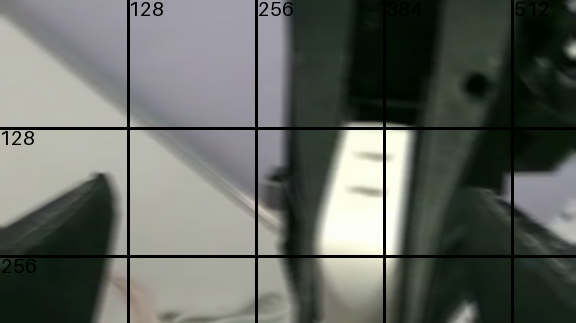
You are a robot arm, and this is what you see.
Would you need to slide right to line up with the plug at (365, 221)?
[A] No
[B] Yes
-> B
